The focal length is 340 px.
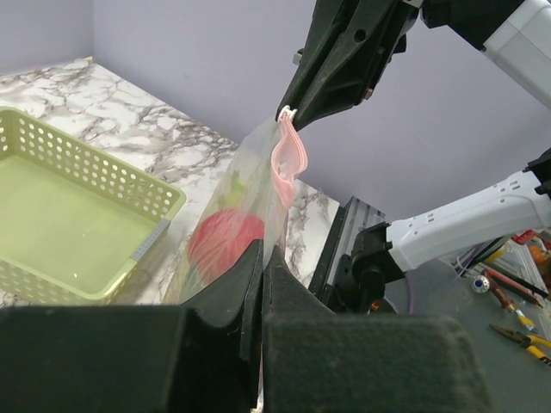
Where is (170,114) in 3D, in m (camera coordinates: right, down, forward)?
(-0.251, -0.223, 0.782)

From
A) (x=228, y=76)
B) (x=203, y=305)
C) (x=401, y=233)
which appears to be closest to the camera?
(x=203, y=305)

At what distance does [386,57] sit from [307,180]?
0.57 m

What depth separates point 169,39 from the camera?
0.76 metres

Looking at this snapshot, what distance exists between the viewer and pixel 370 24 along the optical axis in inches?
9.26

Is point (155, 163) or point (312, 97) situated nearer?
point (312, 97)

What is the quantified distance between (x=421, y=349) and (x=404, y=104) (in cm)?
72.8

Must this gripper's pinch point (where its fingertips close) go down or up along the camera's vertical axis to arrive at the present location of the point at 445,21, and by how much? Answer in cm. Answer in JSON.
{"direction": "up", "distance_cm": 18.5}

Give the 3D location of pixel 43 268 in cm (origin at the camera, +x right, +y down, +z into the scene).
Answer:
(-29.3, 7.3, 41.7)

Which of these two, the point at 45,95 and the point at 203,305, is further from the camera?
the point at 45,95

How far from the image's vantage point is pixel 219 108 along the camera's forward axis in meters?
0.81

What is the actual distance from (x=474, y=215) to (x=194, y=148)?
0.55 metres

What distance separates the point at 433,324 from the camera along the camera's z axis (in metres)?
0.03

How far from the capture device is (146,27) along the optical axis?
76.3 centimetres

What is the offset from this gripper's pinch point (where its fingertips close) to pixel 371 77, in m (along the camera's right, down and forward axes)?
(0.085, -0.130, 0.131)

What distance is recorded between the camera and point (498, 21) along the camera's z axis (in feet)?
0.95

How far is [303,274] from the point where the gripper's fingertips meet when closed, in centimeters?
45.3

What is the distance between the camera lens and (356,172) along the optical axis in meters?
0.79

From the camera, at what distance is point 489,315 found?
709 mm

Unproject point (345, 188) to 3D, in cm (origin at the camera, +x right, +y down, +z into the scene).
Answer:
(16.5, -5.5, 82.0)

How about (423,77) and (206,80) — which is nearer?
(423,77)

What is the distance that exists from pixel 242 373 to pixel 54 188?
0.56 metres

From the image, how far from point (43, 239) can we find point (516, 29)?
1.897 feet

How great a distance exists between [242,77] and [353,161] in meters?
0.32

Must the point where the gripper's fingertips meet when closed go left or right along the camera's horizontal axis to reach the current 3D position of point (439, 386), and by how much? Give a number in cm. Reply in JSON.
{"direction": "right", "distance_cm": 2.0}

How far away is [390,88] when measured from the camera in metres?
0.67

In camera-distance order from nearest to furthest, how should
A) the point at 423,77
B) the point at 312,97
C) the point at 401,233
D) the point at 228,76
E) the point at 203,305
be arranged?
the point at 203,305 < the point at 312,97 < the point at 401,233 < the point at 423,77 < the point at 228,76
